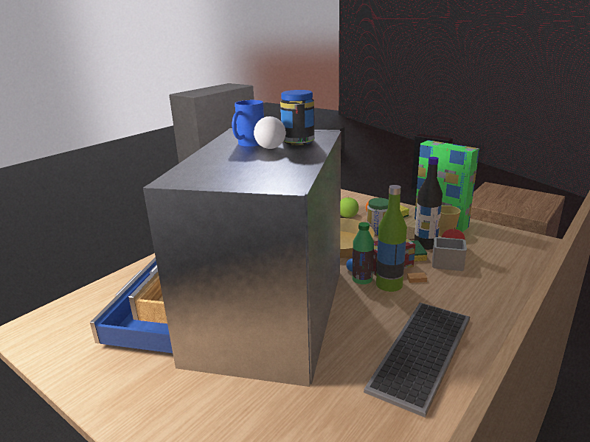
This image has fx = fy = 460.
Between the point at [262, 144] and the keyboard at [418, 359], the distance is 60 centimetres.
The distance from the camera to the jar at [298, 116] is 108 centimetres.
A straight line from the jar at [298, 116] to the block at [417, 277] would be 60 centimetres long.
The distance between the lens and the point at [439, 267] is 141 centimetres.
In terms of distance to the camera, between the block at [417, 277] and the keyboard at [418, 359] the larger belongs to the block.
The point at [453, 337] sits 110 centimetres from the camera.
From the lens, the bottle at [391, 244] is about 125 centimetres away.
Taking depth into account, the bottle at [391, 244] and the point at [439, 267] are 25 centimetres apart.
